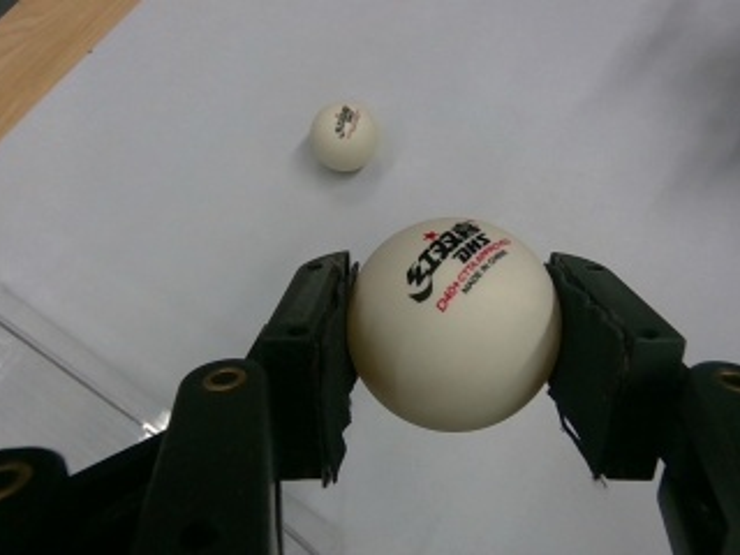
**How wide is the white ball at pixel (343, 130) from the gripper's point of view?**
approximately 3.8 centimetres

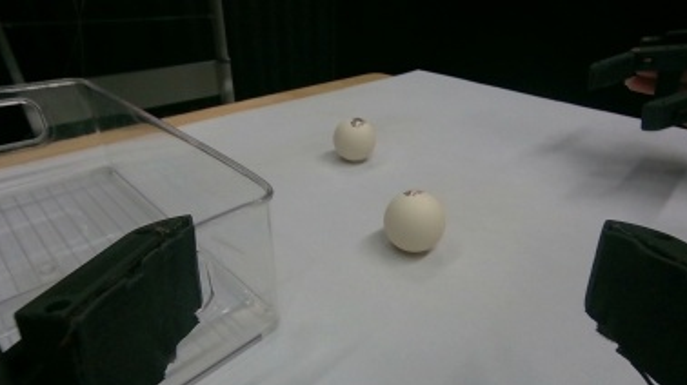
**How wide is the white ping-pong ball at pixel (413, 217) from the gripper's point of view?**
approximately 3.8 centimetres

